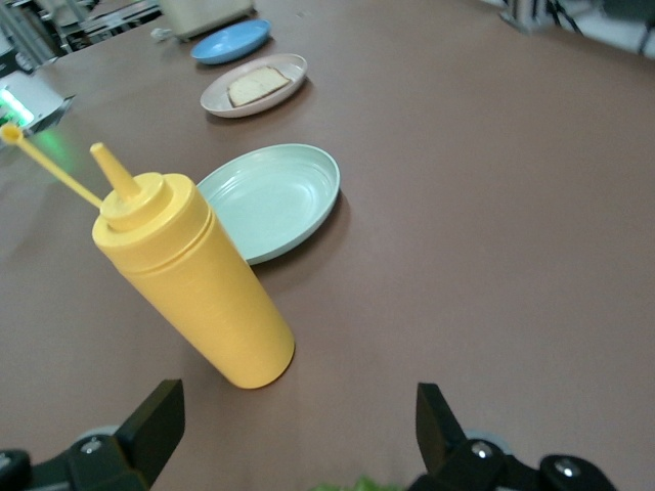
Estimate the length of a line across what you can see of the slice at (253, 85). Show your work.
Actual size ≈ 10.3 cm
Edge pixels: (229, 98), (281, 72)
Apparent size = √((281 - 229)² + (98 - 72)²) = 58 px
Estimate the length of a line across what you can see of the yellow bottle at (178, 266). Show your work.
Actual size ≈ 6.1 cm
Edge pixels: (144, 296), (222, 229)
Apparent size = √((222 - 144)² + (296 - 229)²) = 103 px
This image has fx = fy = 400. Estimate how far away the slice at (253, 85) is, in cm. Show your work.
Distance = focal length × actual size / apparent size = 400 × 10.3 / 58 = 71.0 cm
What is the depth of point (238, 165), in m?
0.518
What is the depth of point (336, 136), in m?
0.540
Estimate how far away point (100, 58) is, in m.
1.293
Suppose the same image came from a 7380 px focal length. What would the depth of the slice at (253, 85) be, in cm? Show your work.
Distance = focal length × actual size / apparent size = 7380 × 10.3 / 58 = 1310.6 cm
